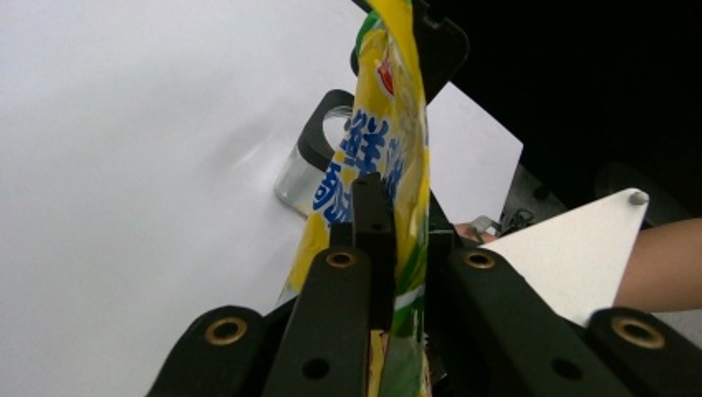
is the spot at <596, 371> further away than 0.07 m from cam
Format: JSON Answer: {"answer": false}
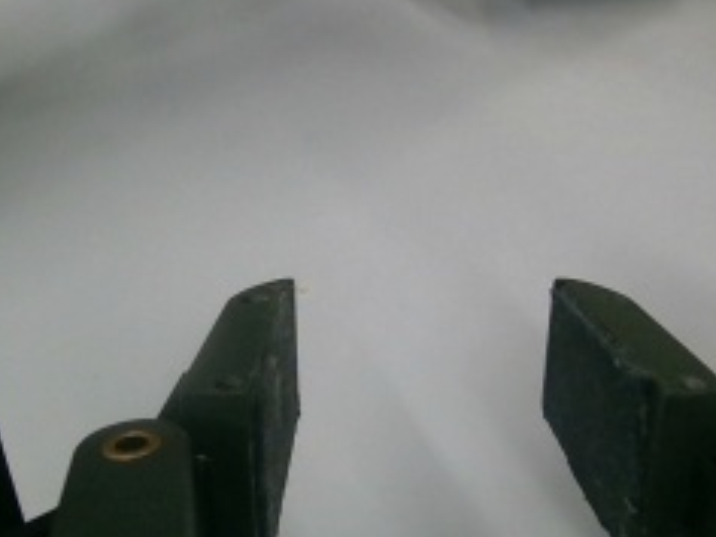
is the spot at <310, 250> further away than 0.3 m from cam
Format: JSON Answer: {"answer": false}
